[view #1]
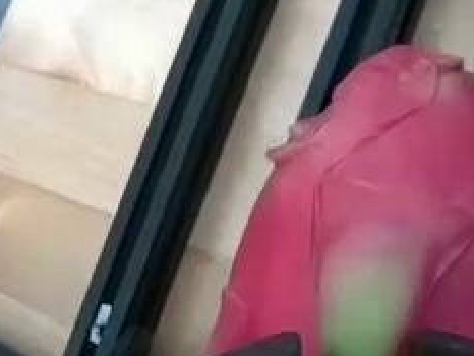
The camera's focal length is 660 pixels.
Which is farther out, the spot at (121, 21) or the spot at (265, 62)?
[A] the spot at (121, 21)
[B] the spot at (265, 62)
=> A
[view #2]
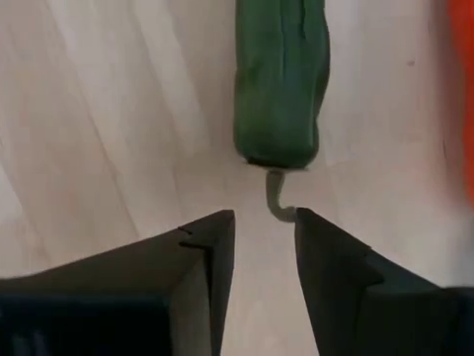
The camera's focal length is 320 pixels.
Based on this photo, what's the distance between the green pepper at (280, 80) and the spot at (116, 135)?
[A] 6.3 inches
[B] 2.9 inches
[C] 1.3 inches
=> B
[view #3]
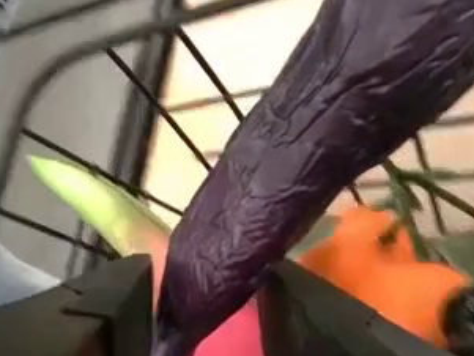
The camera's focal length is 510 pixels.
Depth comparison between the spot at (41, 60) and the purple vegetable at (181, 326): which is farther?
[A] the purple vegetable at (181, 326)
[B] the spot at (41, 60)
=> B
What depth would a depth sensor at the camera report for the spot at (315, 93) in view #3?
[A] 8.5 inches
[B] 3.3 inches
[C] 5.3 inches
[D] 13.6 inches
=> B
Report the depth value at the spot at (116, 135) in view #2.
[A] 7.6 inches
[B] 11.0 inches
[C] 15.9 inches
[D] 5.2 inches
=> D
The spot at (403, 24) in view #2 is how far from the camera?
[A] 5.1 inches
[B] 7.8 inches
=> A
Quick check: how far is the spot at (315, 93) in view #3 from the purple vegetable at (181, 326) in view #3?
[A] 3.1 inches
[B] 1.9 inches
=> B
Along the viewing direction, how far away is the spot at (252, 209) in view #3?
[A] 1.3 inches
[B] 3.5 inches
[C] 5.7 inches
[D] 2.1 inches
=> B
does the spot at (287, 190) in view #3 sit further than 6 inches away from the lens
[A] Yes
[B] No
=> B
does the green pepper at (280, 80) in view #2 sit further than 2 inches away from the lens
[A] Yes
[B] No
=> A
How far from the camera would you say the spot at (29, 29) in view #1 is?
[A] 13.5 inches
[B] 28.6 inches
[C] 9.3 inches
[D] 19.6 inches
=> A
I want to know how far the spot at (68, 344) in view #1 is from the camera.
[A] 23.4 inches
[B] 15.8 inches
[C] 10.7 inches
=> C
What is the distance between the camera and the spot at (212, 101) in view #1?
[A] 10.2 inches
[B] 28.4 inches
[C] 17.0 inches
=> A
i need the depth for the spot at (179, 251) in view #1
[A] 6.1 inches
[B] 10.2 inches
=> B
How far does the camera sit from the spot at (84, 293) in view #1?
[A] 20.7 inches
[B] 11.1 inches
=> B
